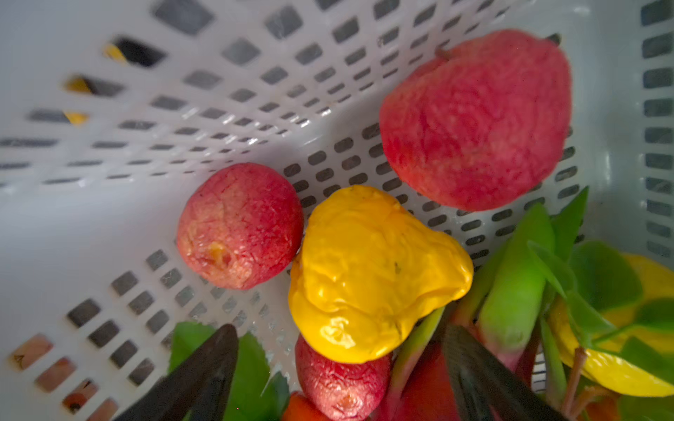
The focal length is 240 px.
Wedging a spacer between the small red fruit located at (240, 225) and the yellow pear, should it be placed just left or right of the yellow pear in the image? -> Left.
Which horizontal direction in the camera image points from the bigger red fruit located at (474, 120) toward the small red fruit located at (240, 225): right or left? -> Left.
Looking at this photo, which side of the bigger red fruit located at (474, 120) holds the yellow pear, right or left? -> Left.
Assuming the small red fruit located at (240, 225) and the bigger red fruit located at (474, 120) were identical in real size, which would cover fewer pixels, the small red fruit located at (240, 225) or the bigger red fruit located at (474, 120)? -> The small red fruit.
Switching sharp focus from the small red fruit located at (240, 225) to the bigger red fruit located at (474, 120), should the focus distance move nearer or farther? -> Nearer.
